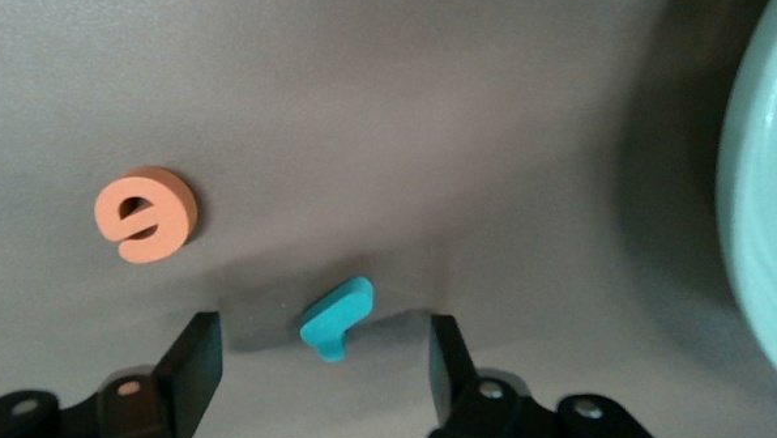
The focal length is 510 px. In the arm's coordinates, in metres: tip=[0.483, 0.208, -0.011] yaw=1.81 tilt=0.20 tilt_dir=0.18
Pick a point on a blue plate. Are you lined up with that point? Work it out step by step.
Blue plate: at (746, 181)
Going straight down, the gripper lands at: (329, 337)
Offset right in the picture ≈ 0.096 m
Offset up in the picture ≈ 0.066 m
Picture right, in the arm's axes = (cos(yaw), sin(yaw)) = (cos(1.81), sin(1.81)) = (-0.237, 0.972)
Picture up, in the arm's axes = (-sin(yaw), cos(yaw)) = (-0.972, -0.237)
Move = offset right * picture right + offset up * picture up = 0.096 * (-0.237, 0.972) + 0.066 * (-0.972, -0.237) = (-0.087, 0.078) m
Target = tip + move = (0.483, 0.208) + (-0.087, 0.078) = (0.396, 0.286) m
Length of the move = sqrt((-0.087)^2 + 0.078^2) = 0.117 m
Lined up (within 0.02 m)? 0.117 >= 0.02, so no
